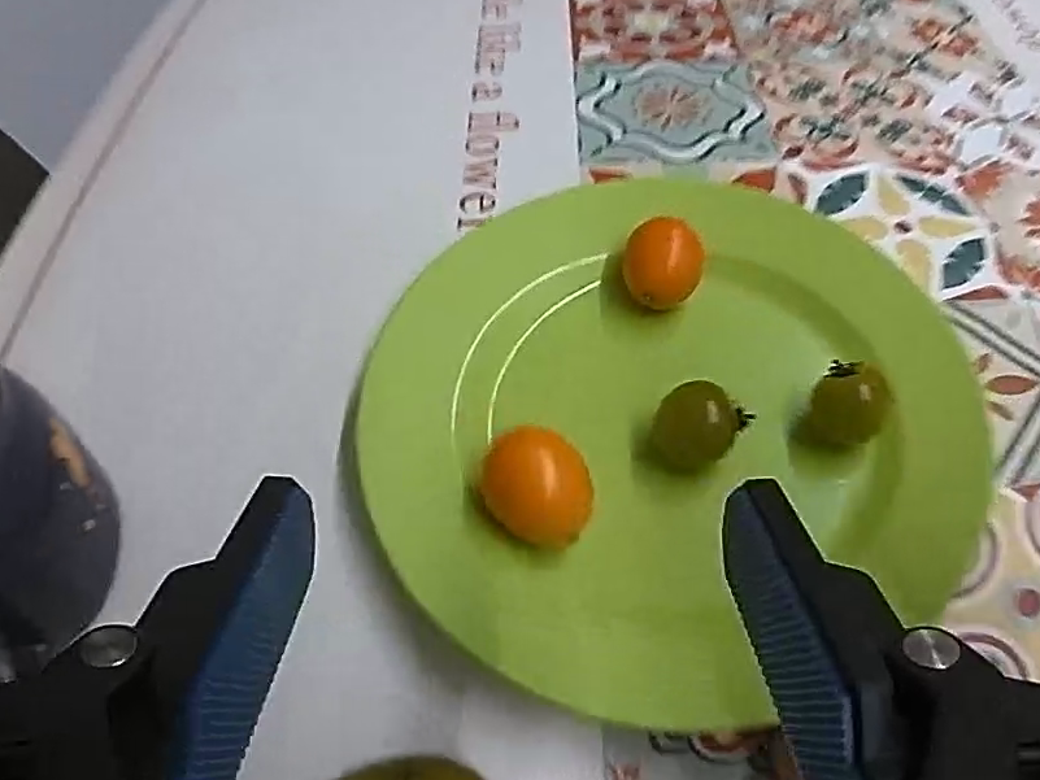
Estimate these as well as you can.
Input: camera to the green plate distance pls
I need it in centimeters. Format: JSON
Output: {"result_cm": 29.6}
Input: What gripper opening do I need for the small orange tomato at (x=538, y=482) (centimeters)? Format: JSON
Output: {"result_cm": 3.6}
